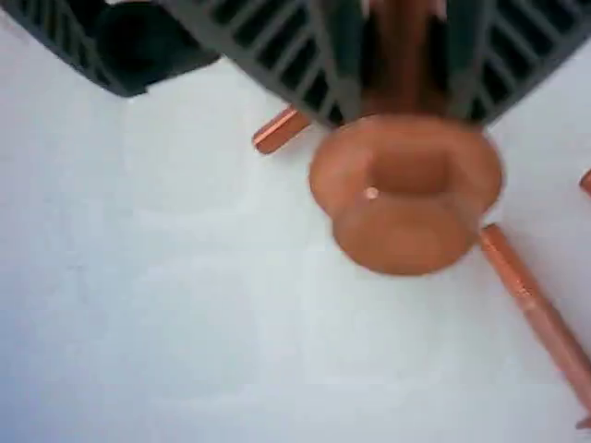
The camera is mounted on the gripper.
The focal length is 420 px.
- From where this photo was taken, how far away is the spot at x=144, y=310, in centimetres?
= 28
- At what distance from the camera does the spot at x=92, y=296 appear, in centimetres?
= 27
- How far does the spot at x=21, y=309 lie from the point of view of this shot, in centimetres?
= 26
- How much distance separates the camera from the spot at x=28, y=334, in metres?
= 0.26
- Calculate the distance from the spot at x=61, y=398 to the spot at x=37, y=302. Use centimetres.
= 6
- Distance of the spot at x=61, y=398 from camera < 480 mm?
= Yes.
